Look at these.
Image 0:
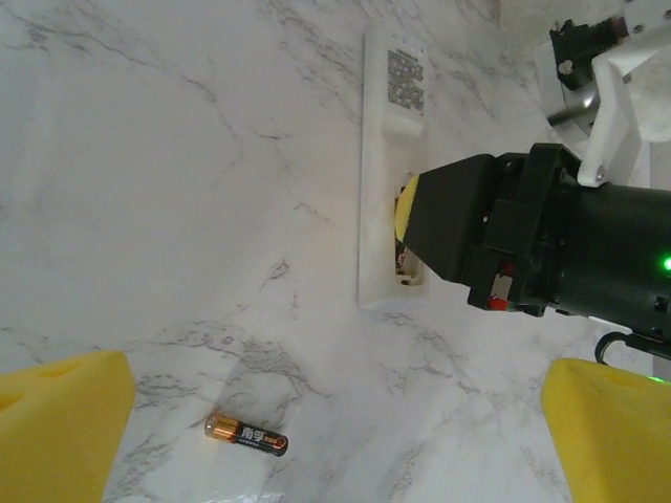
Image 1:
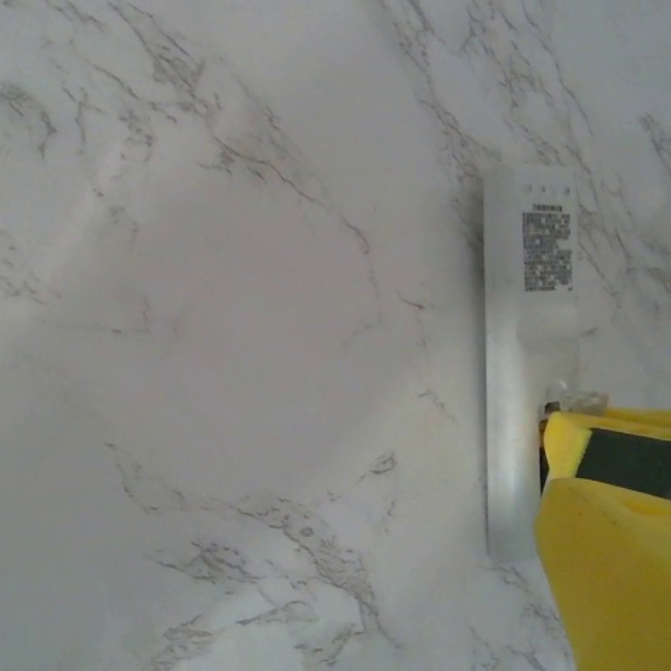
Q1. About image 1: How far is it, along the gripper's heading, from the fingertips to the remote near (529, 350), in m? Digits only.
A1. 0.142

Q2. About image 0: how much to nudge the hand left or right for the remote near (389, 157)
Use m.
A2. right by 0.029

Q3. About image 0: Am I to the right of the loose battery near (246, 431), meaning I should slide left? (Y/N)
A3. Y.

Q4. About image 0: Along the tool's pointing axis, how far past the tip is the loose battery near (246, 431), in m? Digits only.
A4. 0.055

